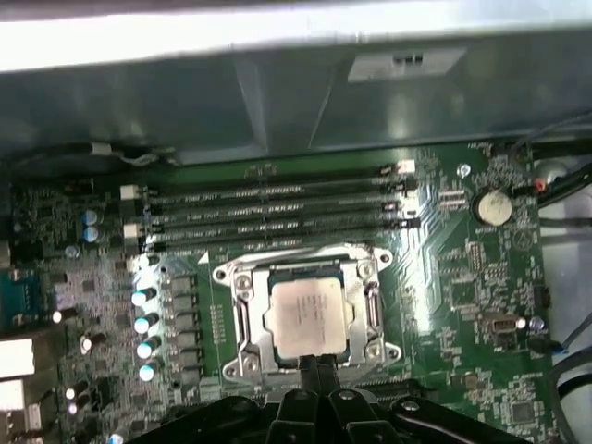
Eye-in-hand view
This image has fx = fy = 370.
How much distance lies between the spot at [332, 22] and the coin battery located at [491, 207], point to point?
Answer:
18.5 cm.
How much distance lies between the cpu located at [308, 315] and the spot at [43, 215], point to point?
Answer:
16.1 cm.
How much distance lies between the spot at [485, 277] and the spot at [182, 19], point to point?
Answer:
21.5 cm.
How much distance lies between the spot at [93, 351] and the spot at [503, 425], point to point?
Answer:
24.6 cm.
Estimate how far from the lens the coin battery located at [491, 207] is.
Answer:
21.1 cm.
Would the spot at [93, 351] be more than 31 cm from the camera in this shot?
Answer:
No.
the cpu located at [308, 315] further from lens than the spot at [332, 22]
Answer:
Yes.
